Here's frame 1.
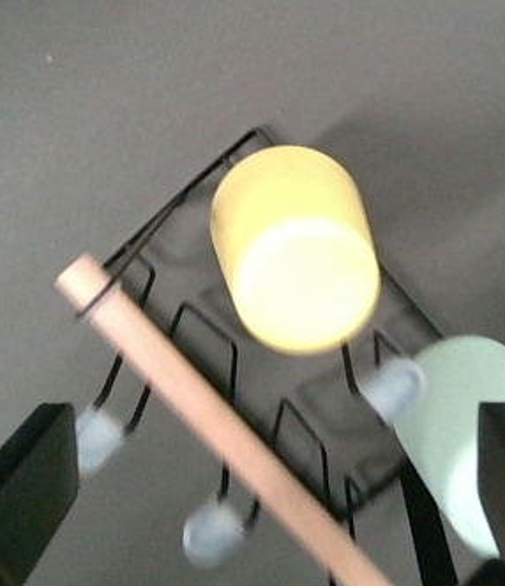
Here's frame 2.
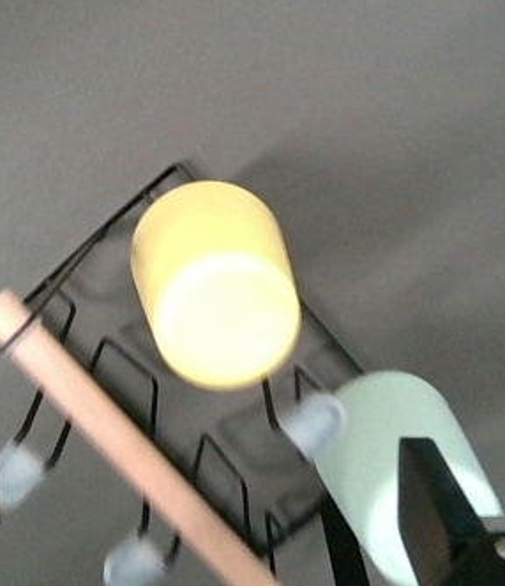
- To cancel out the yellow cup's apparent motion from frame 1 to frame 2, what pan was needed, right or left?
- Left.
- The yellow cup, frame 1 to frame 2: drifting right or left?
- Left.
